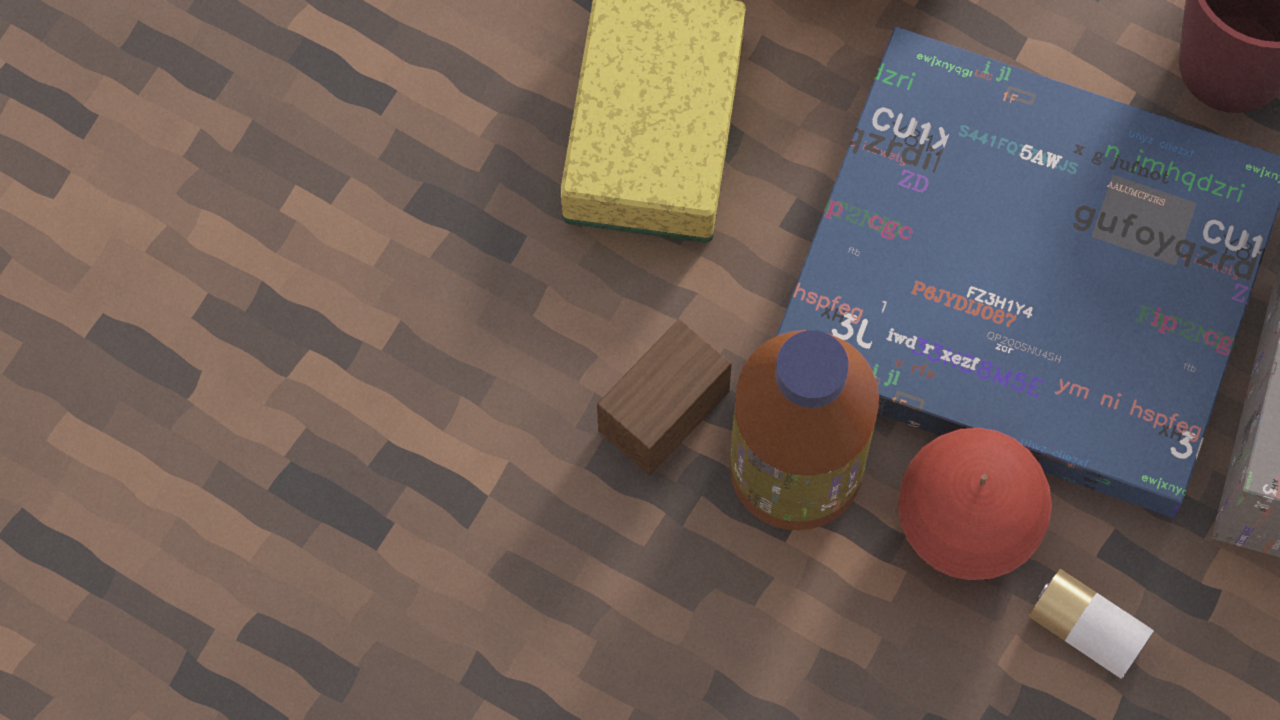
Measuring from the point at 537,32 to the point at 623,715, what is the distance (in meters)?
0.34

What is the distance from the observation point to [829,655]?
1345 millimetres

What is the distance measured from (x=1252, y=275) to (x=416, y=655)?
0.42m

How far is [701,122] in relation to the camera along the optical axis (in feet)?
4.57

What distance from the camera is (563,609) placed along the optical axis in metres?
1.35

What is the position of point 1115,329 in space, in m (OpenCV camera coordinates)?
(0.219, -0.014, 1.369)

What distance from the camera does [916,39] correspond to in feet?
4.65

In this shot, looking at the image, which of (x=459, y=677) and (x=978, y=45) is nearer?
(x=459, y=677)

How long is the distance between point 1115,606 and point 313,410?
37.9 cm

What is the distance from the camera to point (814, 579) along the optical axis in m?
1.36

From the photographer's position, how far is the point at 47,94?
1.44 metres

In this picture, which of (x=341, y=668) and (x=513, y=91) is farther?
(x=513, y=91)

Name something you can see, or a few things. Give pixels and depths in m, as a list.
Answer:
- box (1040, 265): 1.380 m
- bottle (802, 429): 1.258 m

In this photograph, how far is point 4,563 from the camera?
1.36 metres

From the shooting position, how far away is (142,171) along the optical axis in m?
1.42

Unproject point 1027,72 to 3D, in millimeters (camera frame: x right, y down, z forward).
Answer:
(184, -137, 1412)

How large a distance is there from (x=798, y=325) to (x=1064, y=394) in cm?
12.6

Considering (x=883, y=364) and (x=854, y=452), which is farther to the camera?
(x=883, y=364)
